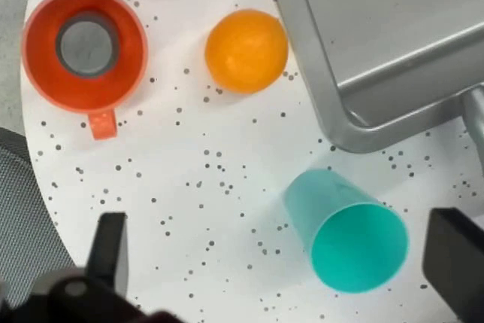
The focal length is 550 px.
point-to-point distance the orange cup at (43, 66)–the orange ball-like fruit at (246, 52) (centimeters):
9.7
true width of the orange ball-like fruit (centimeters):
4.1
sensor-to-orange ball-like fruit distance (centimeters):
26.5
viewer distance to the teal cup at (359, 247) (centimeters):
27.7
